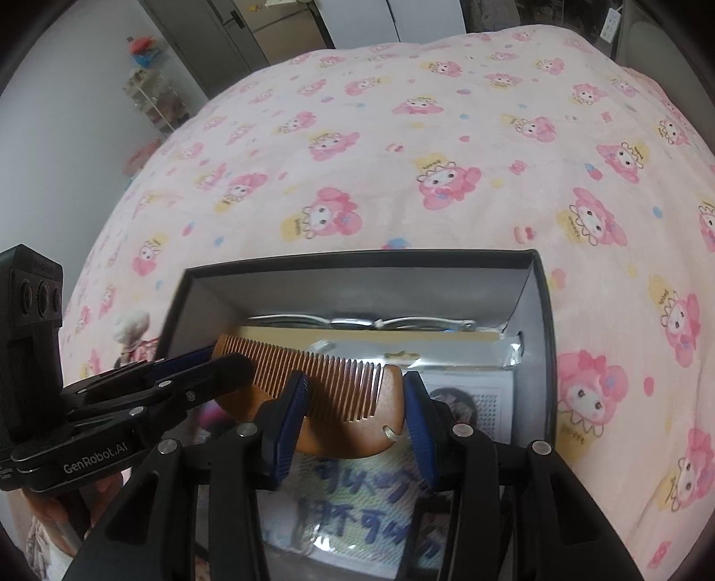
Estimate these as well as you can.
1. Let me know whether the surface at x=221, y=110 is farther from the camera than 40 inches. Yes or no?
no
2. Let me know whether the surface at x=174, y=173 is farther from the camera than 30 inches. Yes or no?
no
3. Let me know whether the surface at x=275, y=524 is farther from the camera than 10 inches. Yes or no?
no
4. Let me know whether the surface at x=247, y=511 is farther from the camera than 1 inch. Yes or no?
yes
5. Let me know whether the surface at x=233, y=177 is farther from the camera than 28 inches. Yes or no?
no
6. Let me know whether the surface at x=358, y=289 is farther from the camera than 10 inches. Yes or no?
no
